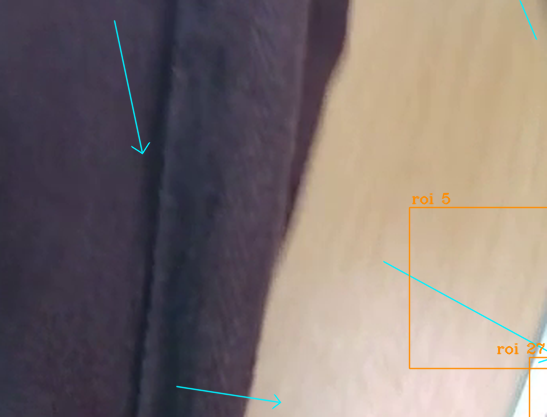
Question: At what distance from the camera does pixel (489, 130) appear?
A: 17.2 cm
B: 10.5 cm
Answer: A

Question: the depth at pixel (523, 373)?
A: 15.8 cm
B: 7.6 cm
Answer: A

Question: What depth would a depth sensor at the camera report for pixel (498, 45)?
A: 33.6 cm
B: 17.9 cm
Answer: B

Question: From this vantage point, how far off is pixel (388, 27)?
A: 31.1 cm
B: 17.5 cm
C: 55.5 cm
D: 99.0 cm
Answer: B

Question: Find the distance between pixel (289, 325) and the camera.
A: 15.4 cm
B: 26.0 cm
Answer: A

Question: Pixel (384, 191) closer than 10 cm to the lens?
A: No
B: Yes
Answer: A

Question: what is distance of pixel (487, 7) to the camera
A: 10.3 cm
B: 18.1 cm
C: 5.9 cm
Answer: B

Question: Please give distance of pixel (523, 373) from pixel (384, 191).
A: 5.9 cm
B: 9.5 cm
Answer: A

